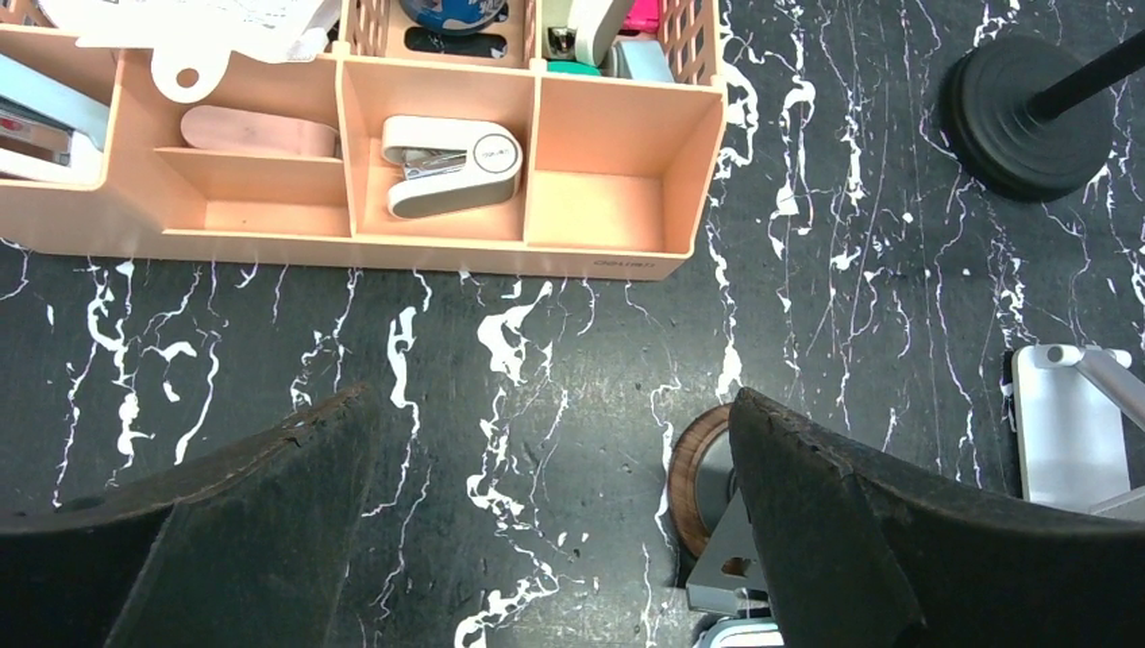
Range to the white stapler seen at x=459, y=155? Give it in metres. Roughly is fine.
~0.28 metres.
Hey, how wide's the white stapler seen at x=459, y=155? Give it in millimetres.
~56 millimetres.
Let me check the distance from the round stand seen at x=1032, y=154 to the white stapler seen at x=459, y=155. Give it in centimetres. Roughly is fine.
~35 centimetres.
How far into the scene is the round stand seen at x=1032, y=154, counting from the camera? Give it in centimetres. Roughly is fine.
~36 centimetres.
